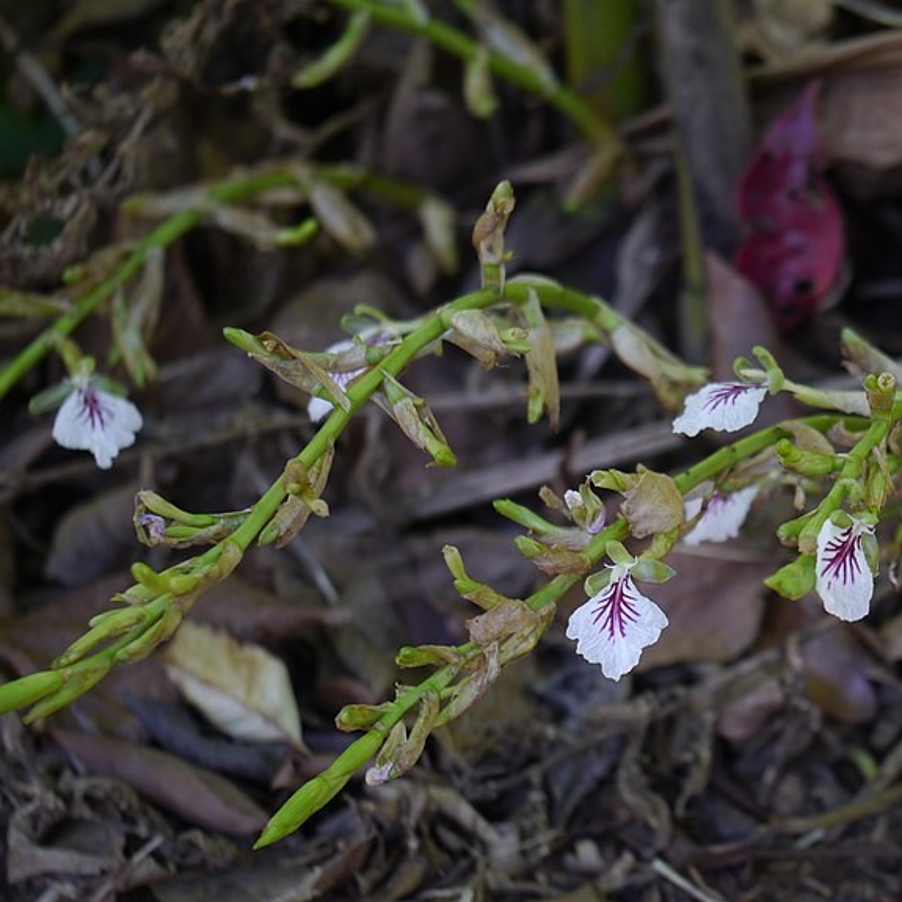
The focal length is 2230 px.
Looking at this photo, what's the depth of the surface at 636,504? Tell me briefly.
=> Estimated at 354mm.
How far into the scene is the dried brown leaf at 168,783, counting from the camera? Tell me briefly.
=> 432mm.
How far into the scene is the red leaf at 791,217, counting from the camera? Tell me briefly.
=> Looks like 493mm.
Give me the range from the camera to the surface at 403,868. Tell me briefly.
=> Looks like 432mm.
Depth to the surface at 898,72, please. Answer in a sentence.
=> It's roughly 490mm from the lens.
please estimate depth for the surface at 239,443
Tell me briefly.
=> Roughly 491mm from the viewpoint.
